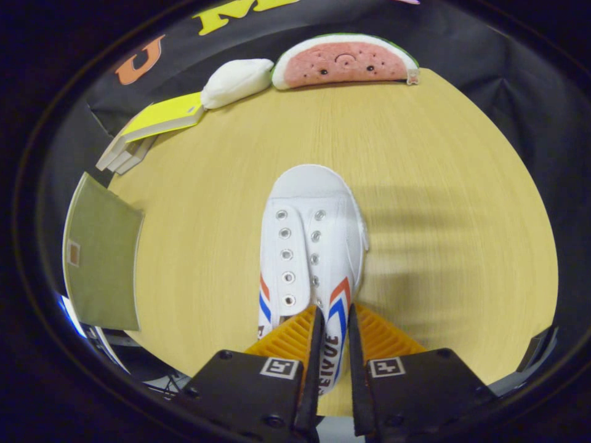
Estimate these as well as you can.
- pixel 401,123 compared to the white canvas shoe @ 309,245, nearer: the white canvas shoe @ 309,245
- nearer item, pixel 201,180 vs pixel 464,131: pixel 464,131
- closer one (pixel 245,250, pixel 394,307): pixel 394,307
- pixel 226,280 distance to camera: 7 inches
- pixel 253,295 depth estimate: 7 inches
